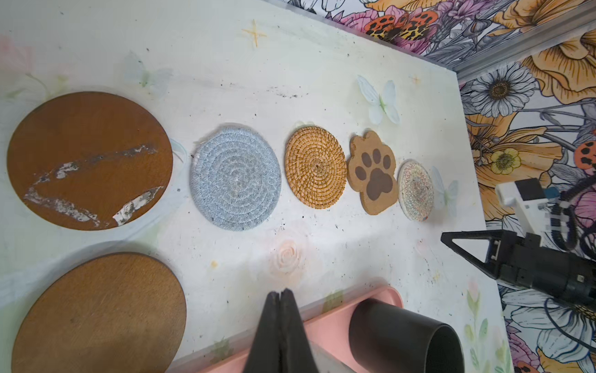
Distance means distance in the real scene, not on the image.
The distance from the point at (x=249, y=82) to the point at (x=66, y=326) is 10.6 in.
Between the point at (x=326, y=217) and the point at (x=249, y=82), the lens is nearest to the point at (x=249, y=82).
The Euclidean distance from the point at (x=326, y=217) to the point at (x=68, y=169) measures 10.8 in.
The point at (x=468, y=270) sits 20.8 in from the camera.
